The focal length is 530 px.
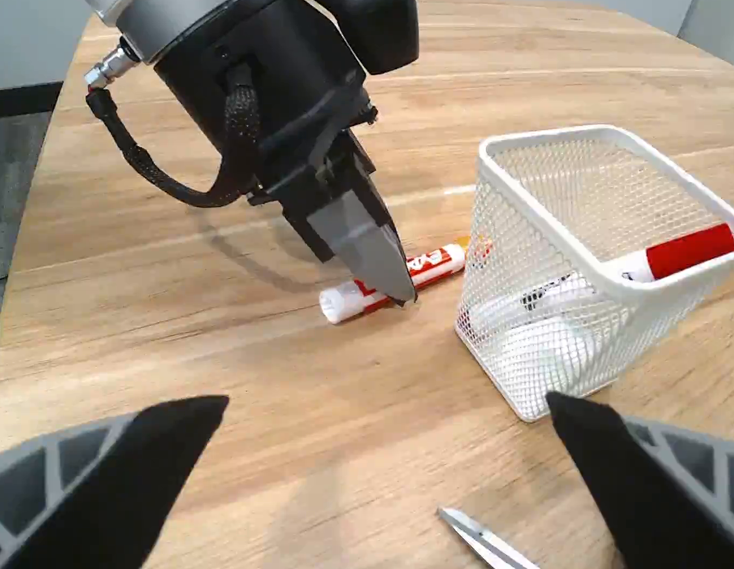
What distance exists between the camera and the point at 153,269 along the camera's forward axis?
0.969 feet

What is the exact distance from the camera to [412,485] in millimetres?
224

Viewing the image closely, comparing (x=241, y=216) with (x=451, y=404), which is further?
(x=241, y=216)

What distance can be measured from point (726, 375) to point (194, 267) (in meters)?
0.32

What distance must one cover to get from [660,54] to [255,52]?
30.93 inches

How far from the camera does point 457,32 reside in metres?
0.67

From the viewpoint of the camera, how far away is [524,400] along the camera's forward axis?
24.3 cm

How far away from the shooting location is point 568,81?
0.59 metres

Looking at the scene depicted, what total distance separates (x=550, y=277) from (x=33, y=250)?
11.11 inches

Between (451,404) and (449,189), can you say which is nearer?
(451,404)

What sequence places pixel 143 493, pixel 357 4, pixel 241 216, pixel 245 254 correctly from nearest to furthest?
pixel 143 493 → pixel 357 4 → pixel 245 254 → pixel 241 216

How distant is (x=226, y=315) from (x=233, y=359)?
28mm

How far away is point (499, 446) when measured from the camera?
0.792ft

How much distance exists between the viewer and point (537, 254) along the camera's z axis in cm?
19.6

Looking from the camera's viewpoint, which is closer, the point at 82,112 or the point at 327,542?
the point at 327,542

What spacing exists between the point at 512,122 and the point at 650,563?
468 millimetres

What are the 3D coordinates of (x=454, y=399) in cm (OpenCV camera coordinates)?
(4.3, 5.6, 25.8)

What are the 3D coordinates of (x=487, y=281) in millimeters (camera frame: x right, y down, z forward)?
(55, -2, 238)

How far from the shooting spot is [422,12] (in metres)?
0.72

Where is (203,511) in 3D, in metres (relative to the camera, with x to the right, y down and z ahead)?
(-0.065, 0.090, 0.206)

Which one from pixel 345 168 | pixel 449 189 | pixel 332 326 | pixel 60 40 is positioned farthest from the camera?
pixel 60 40

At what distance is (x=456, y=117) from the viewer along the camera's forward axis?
0.48 meters

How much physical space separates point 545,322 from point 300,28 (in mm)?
157
